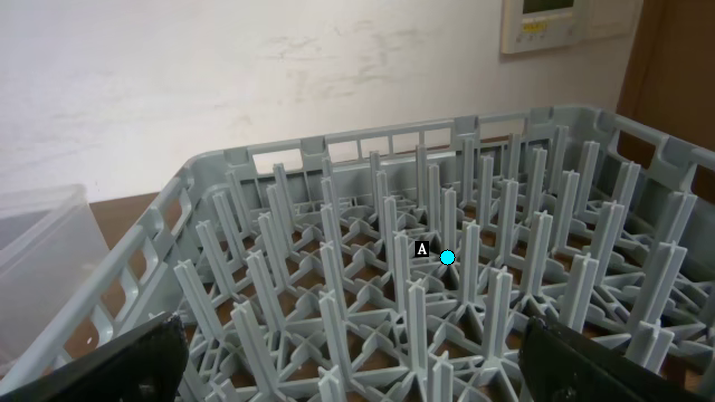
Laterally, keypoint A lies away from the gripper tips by 89 mm right.
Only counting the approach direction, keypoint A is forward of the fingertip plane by 226 mm.
